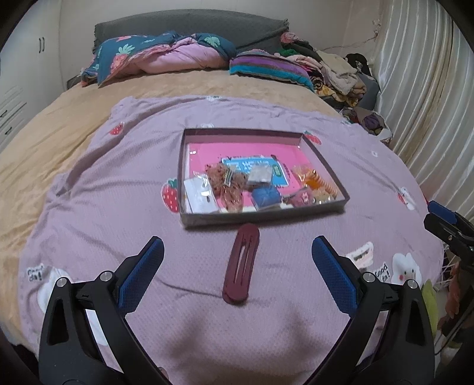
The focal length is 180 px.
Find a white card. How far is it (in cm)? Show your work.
Location: (198, 198)
Endpoints: (187, 200), (212, 191)
Apparent span = √((212 − 187)² + (200 − 191)²) = 27 px
Actual span ≈ 4.2 cm
Distance from the camera = focal length × actual span / apparent span = 180 × 4.2 / 27 = 28.0 cm
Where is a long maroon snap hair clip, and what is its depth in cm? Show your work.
Location: (241, 263)
Endpoints: (228, 261), (253, 266)
Apparent span = √((253 − 228)² + (266 − 261)²) = 25 px
Actual span ≈ 3.3 cm
Distance from the camera = focal length × actual span / apparent span = 180 × 3.3 / 25 = 23.8 cm
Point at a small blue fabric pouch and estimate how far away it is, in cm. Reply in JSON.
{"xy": [266, 197], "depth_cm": 28.8}
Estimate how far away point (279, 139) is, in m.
0.445
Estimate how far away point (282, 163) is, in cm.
39.3
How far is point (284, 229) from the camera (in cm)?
27.7
